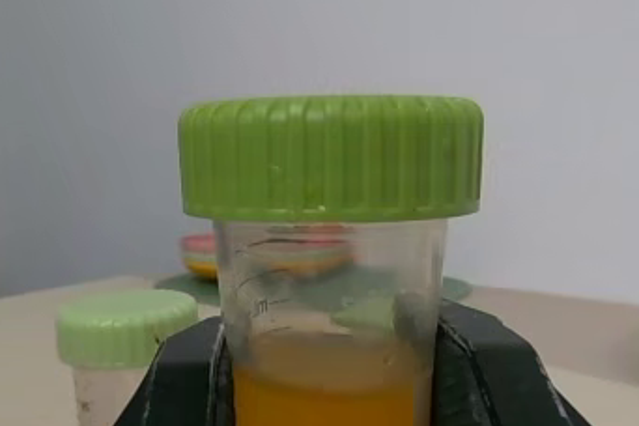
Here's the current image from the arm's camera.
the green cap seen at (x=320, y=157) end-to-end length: 3 centimeters
